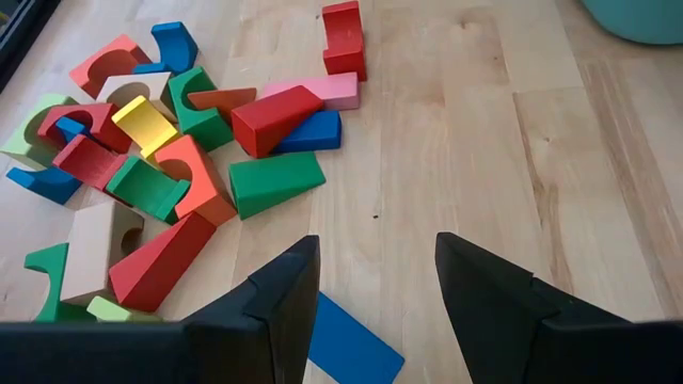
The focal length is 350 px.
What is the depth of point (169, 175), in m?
0.25
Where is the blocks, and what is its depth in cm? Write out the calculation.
Pixel: (183, 142)
Edge pixels: (173, 141), (211, 223)
Apparent span = √((211 - 173)² + (223 - 141)²) = 90 px
Real span ≈ 6.4 cm
Distance = focal length · real span / apparent span = 350 · 6.4 / 90 = 24.9 cm
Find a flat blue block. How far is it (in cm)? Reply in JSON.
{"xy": [350, 344], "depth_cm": 17.9}
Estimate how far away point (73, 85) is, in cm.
34.1
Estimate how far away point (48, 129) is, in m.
0.27
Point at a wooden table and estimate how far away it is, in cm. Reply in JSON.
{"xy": [534, 160], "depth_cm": 22.0}
